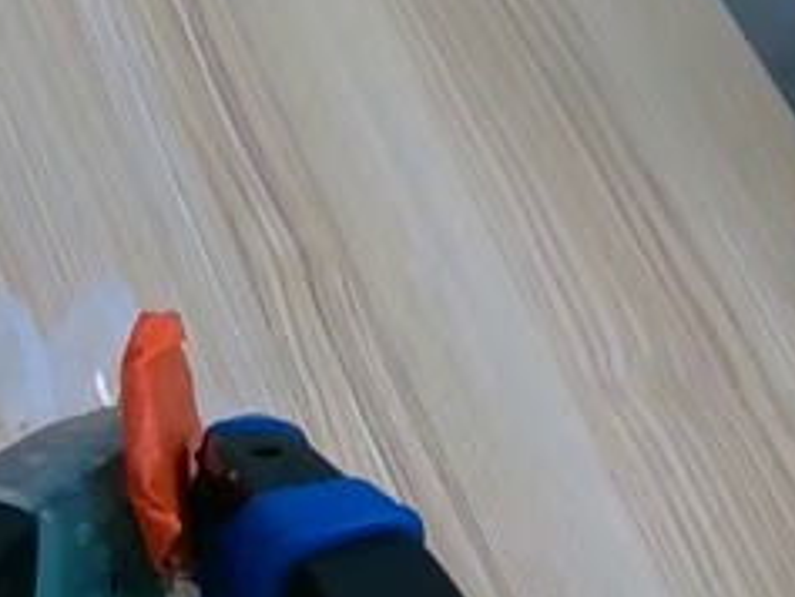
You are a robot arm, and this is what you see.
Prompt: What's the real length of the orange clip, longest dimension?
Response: 1.0in.

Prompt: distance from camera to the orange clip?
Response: 4.7in.

